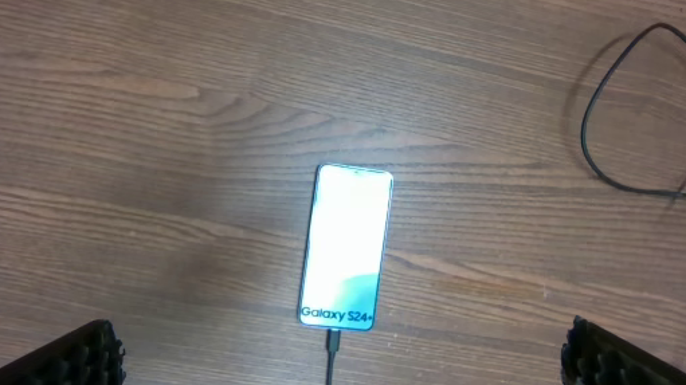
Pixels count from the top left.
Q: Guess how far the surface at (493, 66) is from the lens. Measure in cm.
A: ~46.9 centimeters
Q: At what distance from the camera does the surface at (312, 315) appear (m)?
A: ~0.418 meters
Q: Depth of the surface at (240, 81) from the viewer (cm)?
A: ~41.9 centimeters
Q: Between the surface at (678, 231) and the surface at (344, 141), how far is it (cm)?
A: ~40.2 centimeters
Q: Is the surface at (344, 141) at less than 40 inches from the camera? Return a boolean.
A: True
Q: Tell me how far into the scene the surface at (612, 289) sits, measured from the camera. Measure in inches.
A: ~19.3 inches
